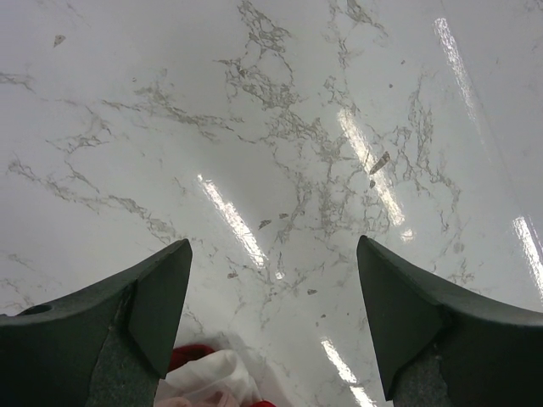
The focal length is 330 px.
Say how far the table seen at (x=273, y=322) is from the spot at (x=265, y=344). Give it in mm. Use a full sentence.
A string stretched from the table seen at (x=273, y=322) to the spot at (x=265, y=344) would measure 28 mm.
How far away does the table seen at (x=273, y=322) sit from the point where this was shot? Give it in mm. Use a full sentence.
From where the picture was taken, the table seen at (x=273, y=322) is about 354 mm away.
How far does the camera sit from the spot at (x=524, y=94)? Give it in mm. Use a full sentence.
The estimated depth of the spot at (x=524, y=94) from the camera is 320 mm.
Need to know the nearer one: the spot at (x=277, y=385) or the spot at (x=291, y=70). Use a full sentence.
In the depth comparison of the spot at (x=277, y=385) and the spot at (x=291, y=70), the closer one is the spot at (x=291, y=70).
